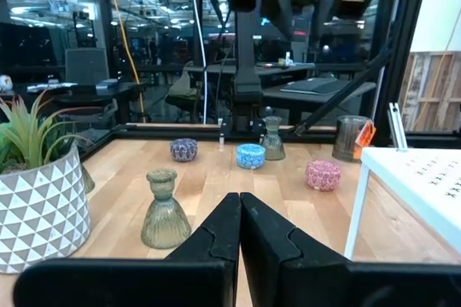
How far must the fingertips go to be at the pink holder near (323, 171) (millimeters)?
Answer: My estimate: 431 mm.
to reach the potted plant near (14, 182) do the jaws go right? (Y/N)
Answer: N
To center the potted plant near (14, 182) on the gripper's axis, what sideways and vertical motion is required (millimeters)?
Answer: The gripper should go 213 mm to the left and 66 mm down.
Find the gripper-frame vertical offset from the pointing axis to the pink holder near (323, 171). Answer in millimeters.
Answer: The TCP, moving up or down in the gripper frame to center on the pink holder near (323, 171), needs to go 140 mm down.
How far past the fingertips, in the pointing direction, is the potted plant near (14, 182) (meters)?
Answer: 0.158 m along the approach axis.
